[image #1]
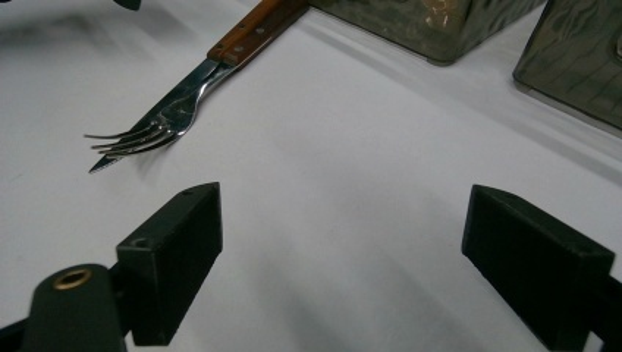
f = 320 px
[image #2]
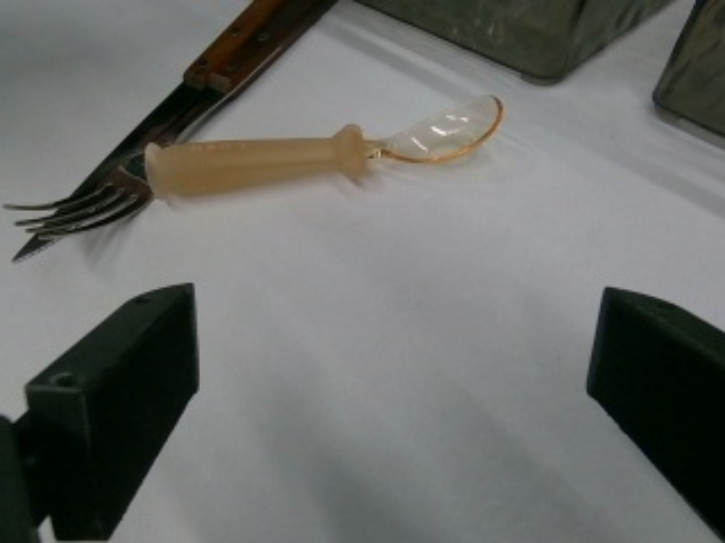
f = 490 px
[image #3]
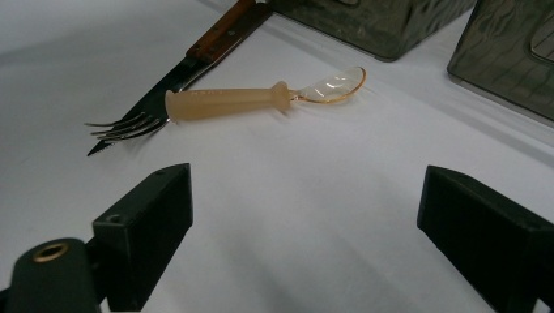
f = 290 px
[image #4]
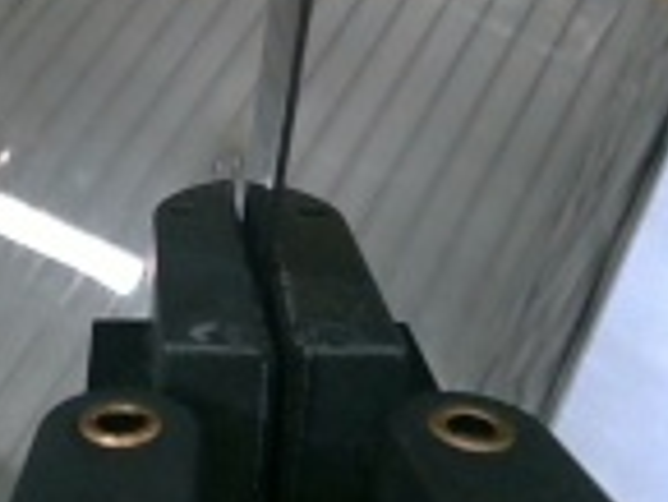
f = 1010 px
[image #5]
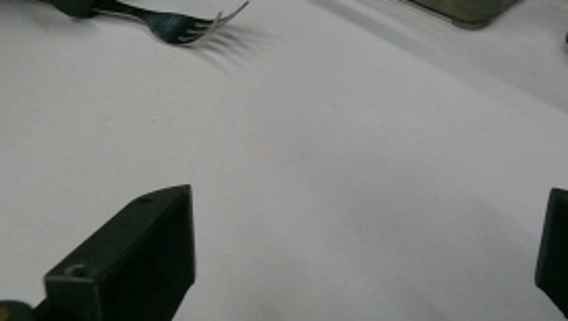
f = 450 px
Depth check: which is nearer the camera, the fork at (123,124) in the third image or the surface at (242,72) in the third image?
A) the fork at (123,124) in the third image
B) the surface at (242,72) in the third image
A
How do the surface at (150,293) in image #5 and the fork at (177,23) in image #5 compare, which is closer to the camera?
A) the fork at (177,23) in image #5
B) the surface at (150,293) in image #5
B
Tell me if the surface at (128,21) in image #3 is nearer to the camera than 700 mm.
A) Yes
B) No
A
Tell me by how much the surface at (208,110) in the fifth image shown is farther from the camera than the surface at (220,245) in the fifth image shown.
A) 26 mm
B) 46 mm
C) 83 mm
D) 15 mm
B
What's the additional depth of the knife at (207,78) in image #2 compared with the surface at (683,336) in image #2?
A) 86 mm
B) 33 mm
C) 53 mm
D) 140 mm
D
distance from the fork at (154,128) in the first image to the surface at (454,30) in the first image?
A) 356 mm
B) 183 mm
B
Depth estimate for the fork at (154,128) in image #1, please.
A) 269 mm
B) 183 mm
B
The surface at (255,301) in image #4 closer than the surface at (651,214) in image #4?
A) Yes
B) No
A
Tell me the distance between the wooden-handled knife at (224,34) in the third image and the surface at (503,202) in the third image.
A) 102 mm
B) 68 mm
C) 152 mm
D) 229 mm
D
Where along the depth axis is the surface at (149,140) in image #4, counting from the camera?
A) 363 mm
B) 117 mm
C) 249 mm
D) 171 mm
C
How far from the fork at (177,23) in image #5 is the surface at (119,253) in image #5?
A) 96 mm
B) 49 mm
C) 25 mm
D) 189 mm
D
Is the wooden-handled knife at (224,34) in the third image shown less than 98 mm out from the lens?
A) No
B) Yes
A
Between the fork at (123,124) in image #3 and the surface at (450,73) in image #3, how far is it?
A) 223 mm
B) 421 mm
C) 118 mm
A
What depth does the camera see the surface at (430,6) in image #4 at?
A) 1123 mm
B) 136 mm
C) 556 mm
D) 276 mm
D
